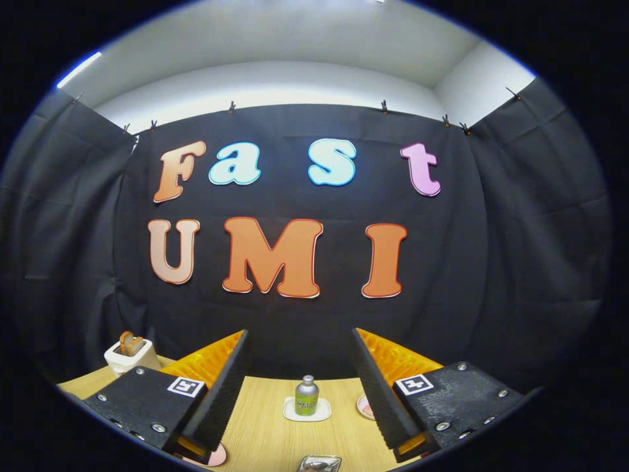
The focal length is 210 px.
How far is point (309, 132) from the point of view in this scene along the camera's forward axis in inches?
30.92

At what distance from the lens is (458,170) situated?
74.1 cm

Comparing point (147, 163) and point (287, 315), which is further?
point (147, 163)

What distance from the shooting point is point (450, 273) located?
2.242 feet

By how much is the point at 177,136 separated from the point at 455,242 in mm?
1370

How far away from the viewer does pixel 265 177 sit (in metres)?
0.75

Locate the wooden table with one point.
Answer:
(263, 419)

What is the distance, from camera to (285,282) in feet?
2.33

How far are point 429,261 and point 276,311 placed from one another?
23.49 inches

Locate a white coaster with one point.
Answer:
(324,410)

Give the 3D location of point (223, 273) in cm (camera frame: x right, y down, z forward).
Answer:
(-32.8, 15.2, 71.9)

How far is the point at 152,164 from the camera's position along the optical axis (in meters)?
0.79

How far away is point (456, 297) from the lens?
25.86 inches

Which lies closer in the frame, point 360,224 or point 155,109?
point 360,224

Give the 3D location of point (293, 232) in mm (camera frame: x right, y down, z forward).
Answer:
(-69, -14, 721)

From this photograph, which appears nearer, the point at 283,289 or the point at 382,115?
the point at 283,289

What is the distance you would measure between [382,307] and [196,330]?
0.76 metres

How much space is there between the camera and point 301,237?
71.9 centimetres

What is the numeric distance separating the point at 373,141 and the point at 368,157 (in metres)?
0.10
